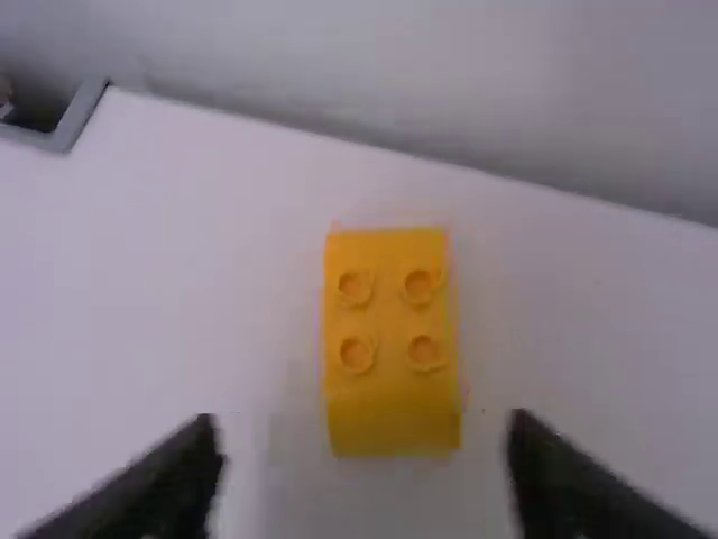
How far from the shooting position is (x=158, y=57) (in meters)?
0.175

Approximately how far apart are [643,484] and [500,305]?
0.057m

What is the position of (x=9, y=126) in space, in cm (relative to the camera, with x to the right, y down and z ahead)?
(-13.1, -5.5, 16.3)

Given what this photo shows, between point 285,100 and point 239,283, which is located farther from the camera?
point 285,100

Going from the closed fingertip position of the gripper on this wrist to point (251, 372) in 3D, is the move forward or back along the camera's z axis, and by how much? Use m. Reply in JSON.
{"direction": "forward", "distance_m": 0.032}

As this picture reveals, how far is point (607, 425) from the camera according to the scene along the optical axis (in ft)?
0.379

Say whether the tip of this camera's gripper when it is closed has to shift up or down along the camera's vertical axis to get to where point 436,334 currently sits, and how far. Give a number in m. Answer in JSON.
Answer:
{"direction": "up", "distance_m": 0.020}

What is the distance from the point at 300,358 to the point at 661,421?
0.323 ft

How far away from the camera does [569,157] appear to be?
158 millimetres

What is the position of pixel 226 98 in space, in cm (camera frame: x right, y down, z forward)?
(-5.6, -7.4, 18.3)

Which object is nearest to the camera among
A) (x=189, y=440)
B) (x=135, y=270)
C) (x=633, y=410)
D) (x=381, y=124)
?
(x=189, y=440)

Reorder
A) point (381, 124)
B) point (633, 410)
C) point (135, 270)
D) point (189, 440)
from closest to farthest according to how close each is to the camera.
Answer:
point (189, 440)
point (633, 410)
point (135, 270)
point (381, 124)

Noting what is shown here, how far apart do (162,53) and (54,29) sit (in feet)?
0.151

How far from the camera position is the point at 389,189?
143 millimetres

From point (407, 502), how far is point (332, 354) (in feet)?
0.146

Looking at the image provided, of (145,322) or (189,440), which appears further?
(145,322)

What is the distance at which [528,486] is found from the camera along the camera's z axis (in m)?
0.083

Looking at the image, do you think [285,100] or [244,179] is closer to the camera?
[244,179]

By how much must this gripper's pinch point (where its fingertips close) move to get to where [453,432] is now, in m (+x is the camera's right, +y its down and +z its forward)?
(0.022, 0.003, 0.011)

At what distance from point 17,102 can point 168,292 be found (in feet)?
0.363

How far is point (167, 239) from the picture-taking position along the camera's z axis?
0.467 feet

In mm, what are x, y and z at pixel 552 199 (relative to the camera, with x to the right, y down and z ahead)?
(61, -24, 138)

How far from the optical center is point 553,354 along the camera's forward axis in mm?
122

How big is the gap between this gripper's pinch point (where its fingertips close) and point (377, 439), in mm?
13

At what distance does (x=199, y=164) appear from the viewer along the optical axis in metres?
0.151

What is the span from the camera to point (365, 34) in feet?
0.452

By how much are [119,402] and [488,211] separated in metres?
0.124
